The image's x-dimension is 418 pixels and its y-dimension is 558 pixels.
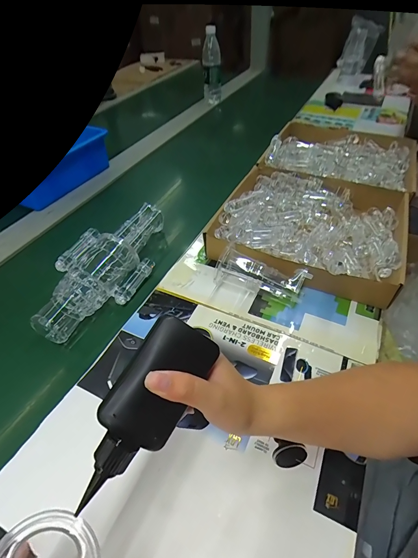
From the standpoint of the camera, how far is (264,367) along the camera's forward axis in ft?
1.332

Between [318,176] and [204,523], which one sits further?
[318,176]

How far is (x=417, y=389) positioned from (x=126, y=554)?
0.317m

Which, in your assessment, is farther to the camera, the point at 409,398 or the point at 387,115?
the point at 387,115

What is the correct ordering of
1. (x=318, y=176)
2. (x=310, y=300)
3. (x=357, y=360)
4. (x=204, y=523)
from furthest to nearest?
(x=318, y=176) > (x=310, y=300) > (x=357, y=360) > (x=204, y=523)

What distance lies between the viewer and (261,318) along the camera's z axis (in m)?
0.459

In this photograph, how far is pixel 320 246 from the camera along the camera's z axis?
508mm

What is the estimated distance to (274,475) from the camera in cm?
31.7

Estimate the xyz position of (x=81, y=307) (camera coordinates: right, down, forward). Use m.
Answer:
(-0.183, 0.041, 0.448)

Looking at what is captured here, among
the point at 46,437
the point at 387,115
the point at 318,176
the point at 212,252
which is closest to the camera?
the point at 46,437

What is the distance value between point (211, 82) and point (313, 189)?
31.69 inches

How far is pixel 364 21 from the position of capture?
4.001 feet

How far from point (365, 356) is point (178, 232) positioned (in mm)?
1516

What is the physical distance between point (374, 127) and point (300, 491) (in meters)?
1.079

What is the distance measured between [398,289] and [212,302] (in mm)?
266

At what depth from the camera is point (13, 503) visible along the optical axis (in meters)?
0.308

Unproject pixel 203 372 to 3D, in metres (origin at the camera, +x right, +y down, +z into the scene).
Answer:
(-0.004, 0.070, 0.235)

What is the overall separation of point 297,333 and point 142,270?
0.881ft

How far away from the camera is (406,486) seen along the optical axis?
0.414 metres

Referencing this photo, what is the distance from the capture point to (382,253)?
50.3 cm

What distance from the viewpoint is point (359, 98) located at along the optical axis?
1.333 m

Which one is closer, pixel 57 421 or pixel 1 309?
pixel 57 421

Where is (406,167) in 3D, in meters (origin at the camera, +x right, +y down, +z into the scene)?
(0.438, -0.246, 0.688)
